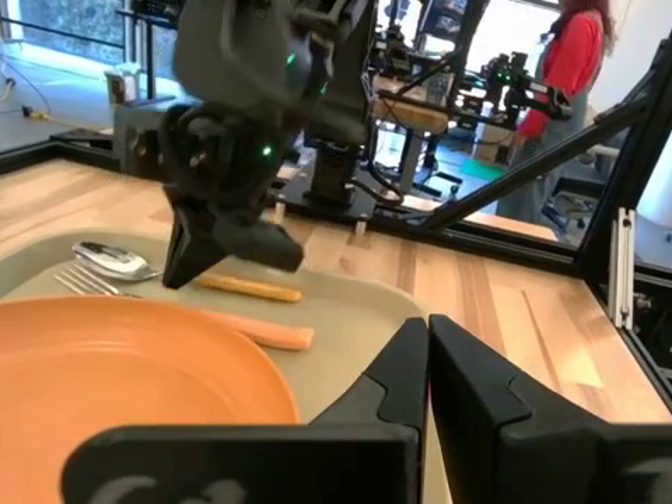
Which object lies further away from the lens, the spot at pixel (226, 70) or the spot at pixel (647, 387)? Answer in a sentence.
Answer:
The more distant is the spot at pixel (647, 387).
What's the depth to the spot at pixel (447, 333), in millimeters? No need to be exact. Tell me briefly.
Answer:
Maybe 92 mm.
What's farther from the viewpoint: the spot at pixel (146, 254) or the spot at pixel (371, 104)? Answer in a sentence.
Answer:
It would be the spot at pixel (371, 104).
Camera distance of the spot at pixel (107, 72), in millimeters? No need to be exact. Tell me briefly.
Answer:
Approximately 3779 mm.
What distance is the spot at pixel (550, 112) from the camera at, in millimeters? No need to be exact. Tell me briefly.
Answer:
Close to 1533 mm.
Find the real distance, not the image one, between the spot at pixel (371, 104) and the spot at pixel (447, 333). I need it in millimeters. No need to be exact. Tell me briefly.
Answer:
Straight line: 484 mm.
How far would I have to move to get from the spot at pixel (107, 72) to the spot at pixel (146, 254) in a straight line, in millimeters? No need to be exact. Answer in a sentence.
Answer:
The distance is about 3976 mm.
I want to know how far the spot at pixel (647, 387) is from the spot at pixel (226, 70). I need it in millimeters. No need to be exact. Tell me briefly.
Answer:
Somewhere around 433 mm.
